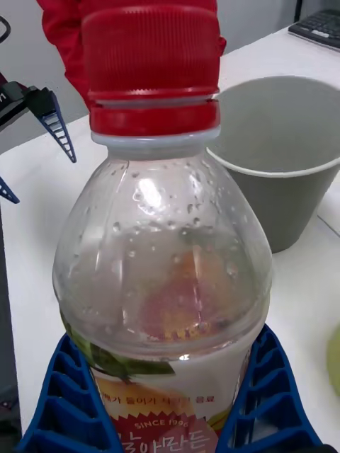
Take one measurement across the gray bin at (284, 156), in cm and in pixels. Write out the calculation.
True span ≈ 28.2 cm
Edge pixels: (273, 76), (273, 253)
Span in pixels = 253 − 76 = 177 px
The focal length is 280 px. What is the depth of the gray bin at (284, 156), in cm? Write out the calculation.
Depth = focal length × true span / span in pixels = 280 × 28.2 / 177 = 44.6 cm
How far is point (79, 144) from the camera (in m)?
0.781
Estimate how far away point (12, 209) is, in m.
0.667
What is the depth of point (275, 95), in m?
0.425
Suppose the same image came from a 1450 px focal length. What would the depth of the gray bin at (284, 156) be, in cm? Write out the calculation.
Depth = focal length × true span / span in pixels = 1450 × 28.2 / 177 = 231.0 cm
